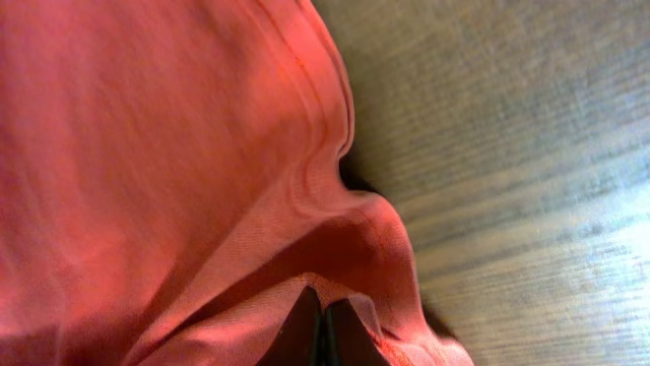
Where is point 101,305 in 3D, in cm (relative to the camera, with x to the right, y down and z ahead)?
(-11.7, 6.5, 17.3)

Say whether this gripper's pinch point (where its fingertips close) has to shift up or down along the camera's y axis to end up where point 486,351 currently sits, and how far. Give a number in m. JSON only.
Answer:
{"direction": "down", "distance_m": 0.021}

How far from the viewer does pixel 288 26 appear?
0.322 feet

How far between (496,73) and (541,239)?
0.157 feet

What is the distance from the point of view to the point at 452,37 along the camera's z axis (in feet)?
0.281

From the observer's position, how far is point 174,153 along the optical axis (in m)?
0.127

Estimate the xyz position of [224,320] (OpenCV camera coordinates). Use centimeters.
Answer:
(-4.2, 6.0, 14.1)

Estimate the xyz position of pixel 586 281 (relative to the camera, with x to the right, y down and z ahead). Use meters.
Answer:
(0.074, 0.028, 0.091)

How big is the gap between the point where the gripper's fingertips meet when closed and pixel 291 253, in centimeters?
2.9

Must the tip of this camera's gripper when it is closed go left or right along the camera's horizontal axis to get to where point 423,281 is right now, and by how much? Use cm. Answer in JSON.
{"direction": "right", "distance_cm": 3.3}

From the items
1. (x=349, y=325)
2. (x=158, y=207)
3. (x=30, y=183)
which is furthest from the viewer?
(x=30, y=183)

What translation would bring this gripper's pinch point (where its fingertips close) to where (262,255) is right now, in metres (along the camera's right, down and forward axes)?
(-0.022, -0.007, 0.029)

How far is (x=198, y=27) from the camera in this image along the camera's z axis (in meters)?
0.107

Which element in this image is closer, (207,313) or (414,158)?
(414,158)

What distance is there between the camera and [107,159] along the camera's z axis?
14.0cm

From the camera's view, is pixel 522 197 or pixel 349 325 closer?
pixel 349 325

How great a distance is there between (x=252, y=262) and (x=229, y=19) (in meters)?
0.085

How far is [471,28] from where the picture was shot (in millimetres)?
84

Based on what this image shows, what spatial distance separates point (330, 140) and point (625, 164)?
76 millimetres

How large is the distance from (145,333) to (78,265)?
0.050 meters

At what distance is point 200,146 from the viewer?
0.399ft

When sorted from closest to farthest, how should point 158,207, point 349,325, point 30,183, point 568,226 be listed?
point 349,325 → point 568,226 → point 158,207 → point 30,183

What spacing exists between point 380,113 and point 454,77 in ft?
0.072

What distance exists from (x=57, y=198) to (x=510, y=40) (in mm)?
197

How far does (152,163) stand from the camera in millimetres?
132

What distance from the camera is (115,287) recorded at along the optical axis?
6.47 inches

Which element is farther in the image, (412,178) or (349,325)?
(412,178)
